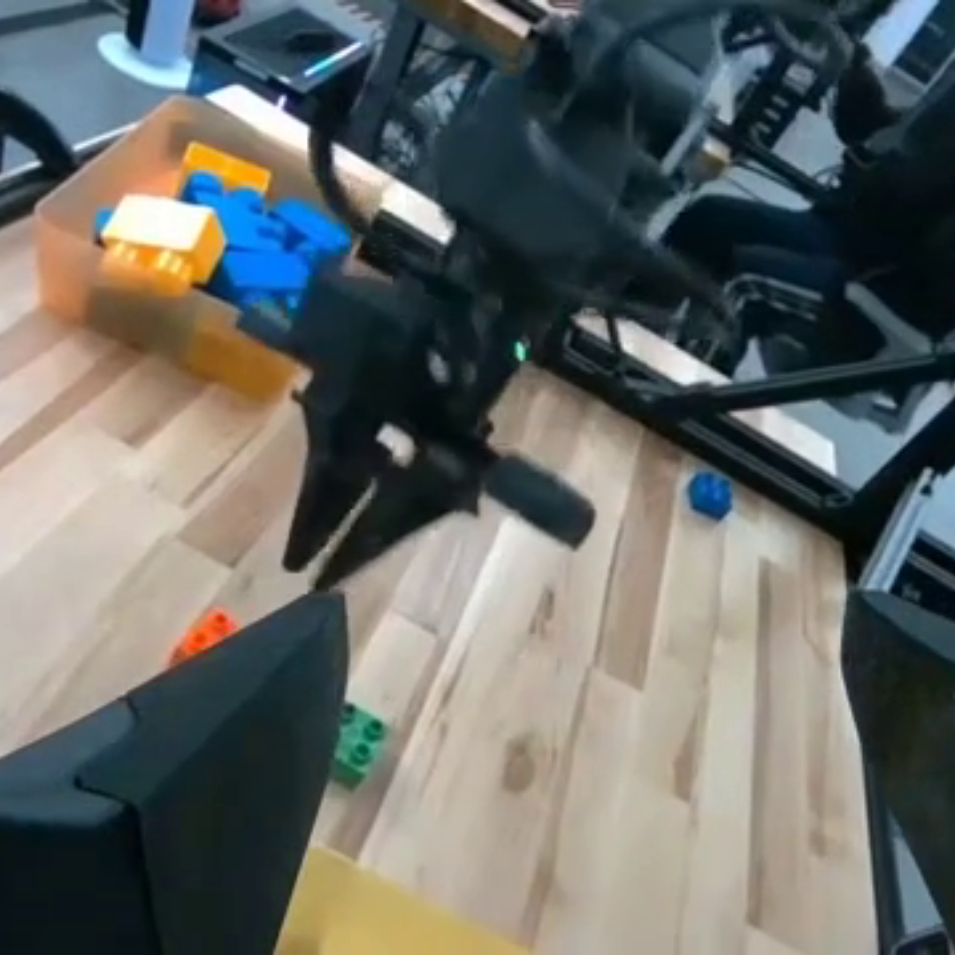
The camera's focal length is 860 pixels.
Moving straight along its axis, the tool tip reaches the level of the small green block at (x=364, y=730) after 28 cm.
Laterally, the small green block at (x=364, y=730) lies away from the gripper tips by 9 cm to the left.
